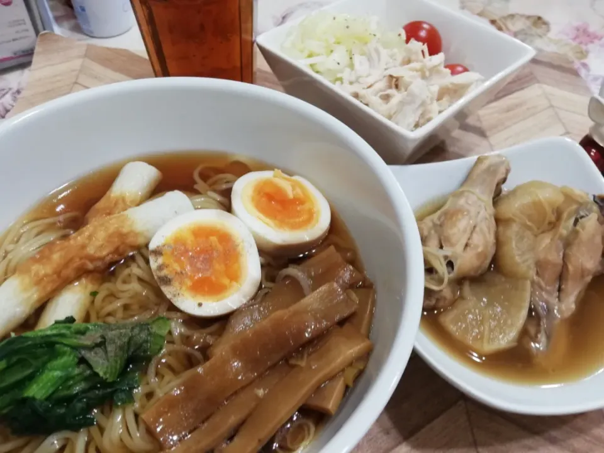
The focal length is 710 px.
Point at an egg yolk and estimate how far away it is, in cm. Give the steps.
Position in the image: (204, 261)
Edge pixels: (167, 238), (240, 283)
Apparent size = √((240 - 167)² + (283 - 238)²) = 86 px
Real size ≈ 3.6 cm
Depth = focal length · real size / apparent size = 710 · 3.6 / 86 = 29.7 cm
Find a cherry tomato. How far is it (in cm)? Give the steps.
Position in the image: (424, 35)
Edge pixels: (407, 24), (441, 48)
Apparent size = √((441 - 407)² + (48 - 24)²) = 42 px
Real size ≈ 2.5 cm
Depth = focal length · real size / apparent size = 710 · 2.5 / 42 = 42.3 cm
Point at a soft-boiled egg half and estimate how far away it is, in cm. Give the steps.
Position in the image: (206, 262)
Edge pixels: (156, 233), (255, 292)
Apparent size = √((255 - 156)² + (292 - 233)²) = 115 px
Real size ≈ 4.8 cm
Depth = focal length · real size / apparent size = 710 · 4.8 / 115 = 29.6 cm
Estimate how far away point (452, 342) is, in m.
0.318
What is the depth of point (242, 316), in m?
0.283
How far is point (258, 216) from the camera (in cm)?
31.1
